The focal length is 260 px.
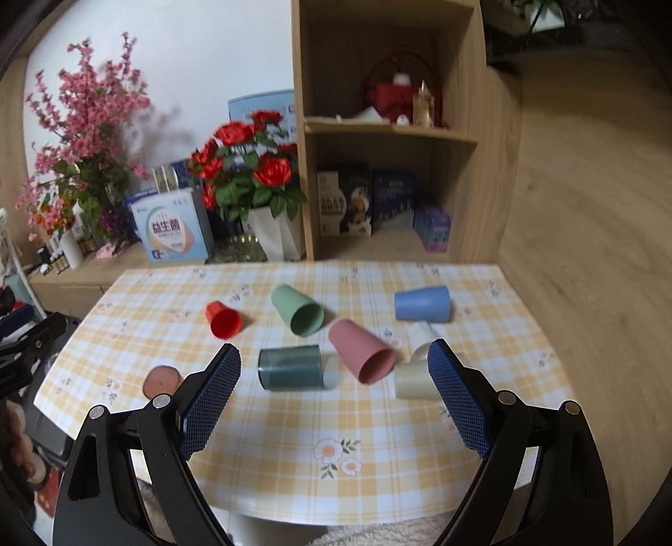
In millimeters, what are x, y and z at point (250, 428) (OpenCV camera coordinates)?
(-120, 219, 323)

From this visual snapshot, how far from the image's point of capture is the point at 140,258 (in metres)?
0.847

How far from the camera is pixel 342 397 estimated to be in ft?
1.217

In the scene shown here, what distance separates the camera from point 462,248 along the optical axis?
653 mm

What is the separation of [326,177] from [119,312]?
73.4 centimetres

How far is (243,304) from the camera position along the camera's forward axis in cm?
56.3

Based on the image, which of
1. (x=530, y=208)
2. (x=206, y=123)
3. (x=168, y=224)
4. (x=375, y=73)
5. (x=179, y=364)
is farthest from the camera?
(x=206, y=123)

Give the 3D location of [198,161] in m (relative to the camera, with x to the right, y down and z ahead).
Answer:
(-0.326, -0.291, 0.532)

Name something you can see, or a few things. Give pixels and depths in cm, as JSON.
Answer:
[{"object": "teal cup", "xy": [290, 368], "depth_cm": 35.2}]

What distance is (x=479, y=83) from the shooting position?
1.322 ft

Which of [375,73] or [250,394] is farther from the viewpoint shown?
[375,73]

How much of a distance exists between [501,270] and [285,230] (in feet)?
2.023

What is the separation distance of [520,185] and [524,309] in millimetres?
315

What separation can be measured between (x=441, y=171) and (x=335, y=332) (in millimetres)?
647

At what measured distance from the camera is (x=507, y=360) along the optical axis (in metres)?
0.392

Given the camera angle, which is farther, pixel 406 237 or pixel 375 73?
pixel 406 237

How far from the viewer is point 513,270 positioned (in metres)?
0.572

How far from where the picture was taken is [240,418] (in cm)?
33.7
